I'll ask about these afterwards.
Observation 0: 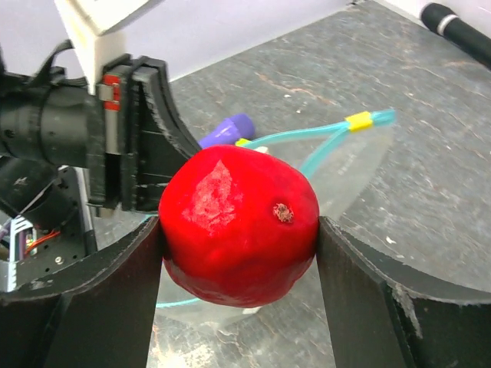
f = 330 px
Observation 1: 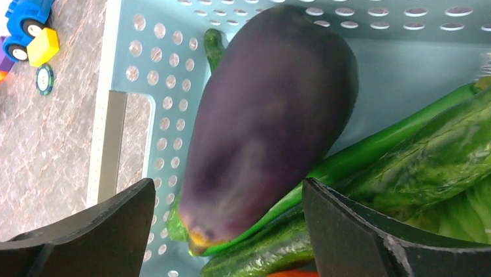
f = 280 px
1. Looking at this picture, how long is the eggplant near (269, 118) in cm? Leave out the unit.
12.0
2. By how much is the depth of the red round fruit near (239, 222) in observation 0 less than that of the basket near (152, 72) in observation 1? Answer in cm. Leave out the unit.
6.2
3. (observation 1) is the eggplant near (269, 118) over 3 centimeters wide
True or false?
true
